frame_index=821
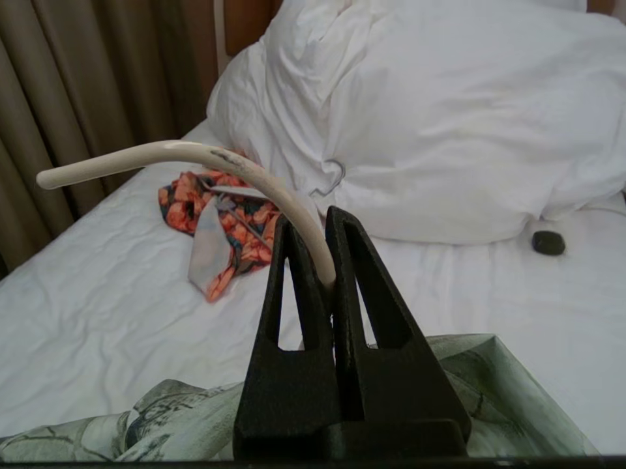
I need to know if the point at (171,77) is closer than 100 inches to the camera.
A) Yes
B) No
A
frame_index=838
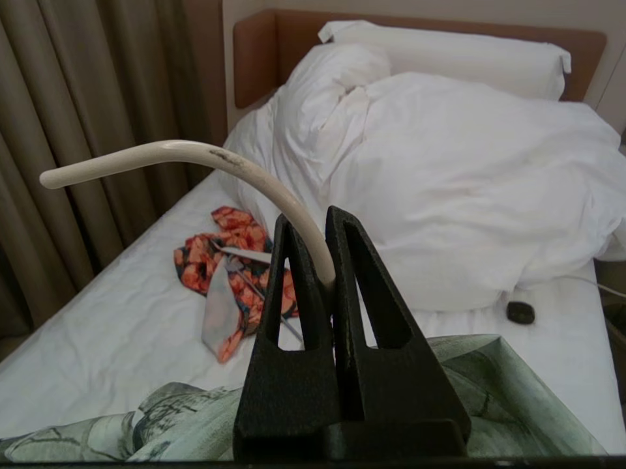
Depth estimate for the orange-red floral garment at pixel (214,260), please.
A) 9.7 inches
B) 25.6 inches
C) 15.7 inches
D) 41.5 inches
D
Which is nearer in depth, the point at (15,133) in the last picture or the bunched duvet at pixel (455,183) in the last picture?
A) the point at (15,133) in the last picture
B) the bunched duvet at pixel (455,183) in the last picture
B
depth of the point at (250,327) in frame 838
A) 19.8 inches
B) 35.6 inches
B
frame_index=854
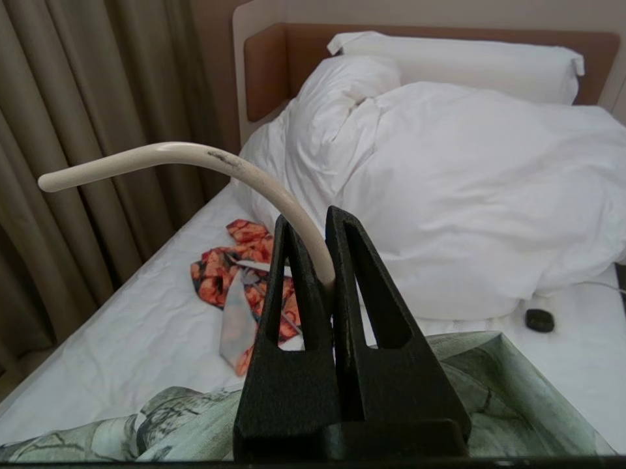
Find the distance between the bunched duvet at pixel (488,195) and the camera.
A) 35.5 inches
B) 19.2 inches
A
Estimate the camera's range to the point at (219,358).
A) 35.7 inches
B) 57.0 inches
A
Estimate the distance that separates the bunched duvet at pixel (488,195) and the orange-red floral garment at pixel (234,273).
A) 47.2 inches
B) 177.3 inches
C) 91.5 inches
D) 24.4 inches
D
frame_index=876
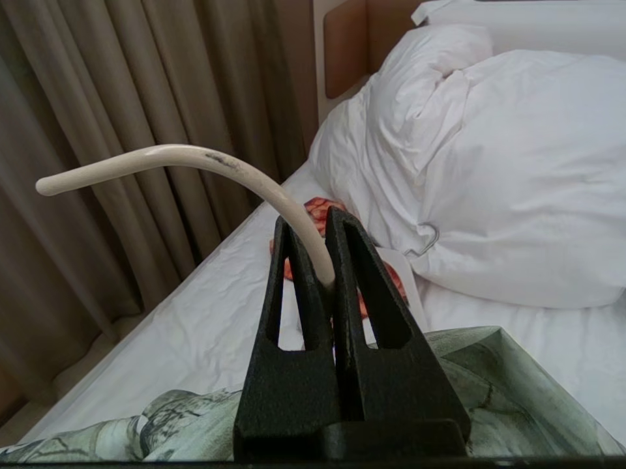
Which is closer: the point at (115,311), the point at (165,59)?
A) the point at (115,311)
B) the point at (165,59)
B
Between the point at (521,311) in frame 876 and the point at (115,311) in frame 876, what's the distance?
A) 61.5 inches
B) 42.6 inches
A
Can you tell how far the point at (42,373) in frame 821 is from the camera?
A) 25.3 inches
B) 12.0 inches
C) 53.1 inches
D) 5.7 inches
A
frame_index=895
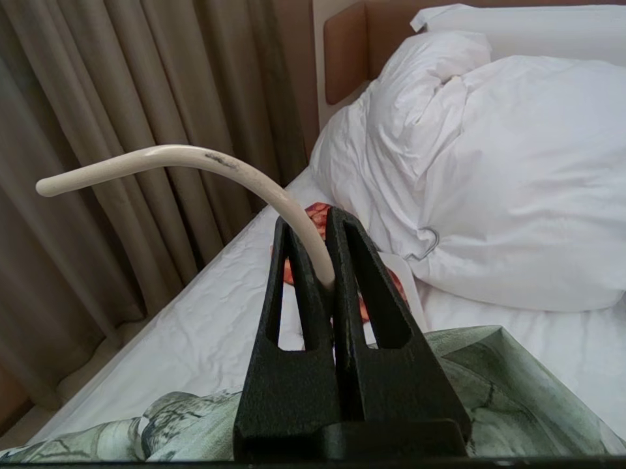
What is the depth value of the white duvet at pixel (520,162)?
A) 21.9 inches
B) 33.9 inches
B
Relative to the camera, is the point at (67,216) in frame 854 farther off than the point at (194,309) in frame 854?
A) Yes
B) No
A
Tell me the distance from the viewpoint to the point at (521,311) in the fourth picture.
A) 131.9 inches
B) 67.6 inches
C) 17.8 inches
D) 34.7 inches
D
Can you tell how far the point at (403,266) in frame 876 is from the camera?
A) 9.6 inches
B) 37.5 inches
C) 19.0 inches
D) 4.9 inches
B
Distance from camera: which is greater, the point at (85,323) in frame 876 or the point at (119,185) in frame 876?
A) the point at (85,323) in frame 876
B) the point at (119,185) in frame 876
A
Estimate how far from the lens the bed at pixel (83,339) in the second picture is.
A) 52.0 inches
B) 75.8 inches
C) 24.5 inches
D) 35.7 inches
D
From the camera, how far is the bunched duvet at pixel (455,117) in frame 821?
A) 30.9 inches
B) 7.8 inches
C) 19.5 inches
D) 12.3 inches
A
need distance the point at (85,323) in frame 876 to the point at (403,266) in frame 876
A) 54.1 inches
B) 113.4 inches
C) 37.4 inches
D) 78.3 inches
A
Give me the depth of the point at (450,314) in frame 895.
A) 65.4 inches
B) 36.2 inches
B
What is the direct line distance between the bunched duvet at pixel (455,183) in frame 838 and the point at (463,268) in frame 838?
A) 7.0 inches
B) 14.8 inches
A
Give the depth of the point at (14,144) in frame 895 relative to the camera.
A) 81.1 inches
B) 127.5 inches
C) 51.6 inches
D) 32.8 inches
C
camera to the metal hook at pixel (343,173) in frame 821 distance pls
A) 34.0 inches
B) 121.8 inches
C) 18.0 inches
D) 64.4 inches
A
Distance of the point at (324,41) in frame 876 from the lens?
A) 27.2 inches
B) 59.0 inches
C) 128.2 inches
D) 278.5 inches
B
